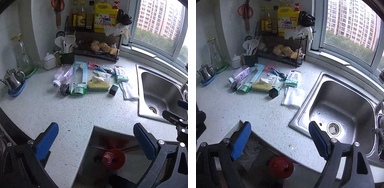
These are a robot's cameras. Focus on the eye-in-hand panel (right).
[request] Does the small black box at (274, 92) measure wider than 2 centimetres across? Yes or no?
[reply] Yes
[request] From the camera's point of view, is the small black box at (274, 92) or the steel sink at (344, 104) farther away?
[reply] steel sink
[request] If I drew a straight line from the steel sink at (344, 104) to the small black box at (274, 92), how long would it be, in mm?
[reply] 466
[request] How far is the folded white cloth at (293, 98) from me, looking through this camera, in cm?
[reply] 32.9
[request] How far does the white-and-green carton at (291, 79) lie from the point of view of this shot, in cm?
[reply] 37.9
